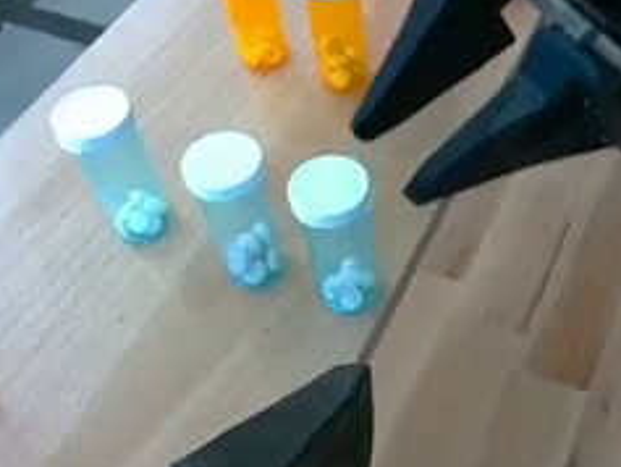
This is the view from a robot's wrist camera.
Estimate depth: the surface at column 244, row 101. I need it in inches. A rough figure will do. Its depth is about 16 inches.
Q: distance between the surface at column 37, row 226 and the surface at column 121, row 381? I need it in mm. Roughly 87 millimeters in a straight line.
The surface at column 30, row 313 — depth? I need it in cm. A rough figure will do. It's roughly 35 centimeters from the lens.
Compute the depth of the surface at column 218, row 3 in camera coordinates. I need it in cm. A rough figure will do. 45 centimeters from the camera.
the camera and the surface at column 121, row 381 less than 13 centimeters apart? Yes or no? no
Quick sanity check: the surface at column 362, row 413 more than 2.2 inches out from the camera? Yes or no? yes
